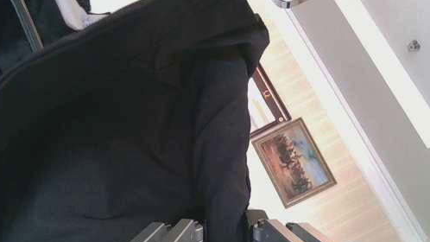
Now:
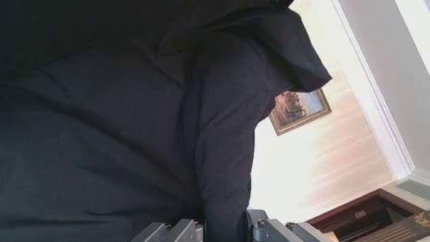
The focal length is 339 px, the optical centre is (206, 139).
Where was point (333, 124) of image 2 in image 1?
[339, 195]
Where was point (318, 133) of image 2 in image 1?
[325, 205]
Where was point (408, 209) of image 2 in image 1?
out of view
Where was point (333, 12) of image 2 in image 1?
[330, 90]
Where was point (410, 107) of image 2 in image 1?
[413, 178]
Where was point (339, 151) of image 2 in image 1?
[348, 223]
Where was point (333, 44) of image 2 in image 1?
[333, 119]
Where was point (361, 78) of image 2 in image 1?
[362, 150]
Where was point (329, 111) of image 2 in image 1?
[334, 182]
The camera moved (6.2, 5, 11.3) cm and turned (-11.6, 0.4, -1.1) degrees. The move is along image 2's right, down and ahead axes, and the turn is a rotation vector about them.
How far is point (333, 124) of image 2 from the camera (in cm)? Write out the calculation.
Same point in image 1: (339, 195)
Lens distortion: small
With the camera's turn undone = (339, 195) rotated by (11.6, -0.4, 1.1) degrees = (334, 128)
Disparity in y = 128 - 124 = 4 px, too small to triangulate
Depth by eye ≈ 358.4 cm
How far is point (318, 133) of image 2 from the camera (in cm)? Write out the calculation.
Same point in image 1: (325, 205)
Lens distortion: small
With the camera's turn undone = (325, 205) rotated by (11.6, -0.4, 1.1) degrees = (320, 138)
Disparity in y = 138 - 133 = 5 px, too small to triangulate
Depth by eye ≈ 360.3 cm
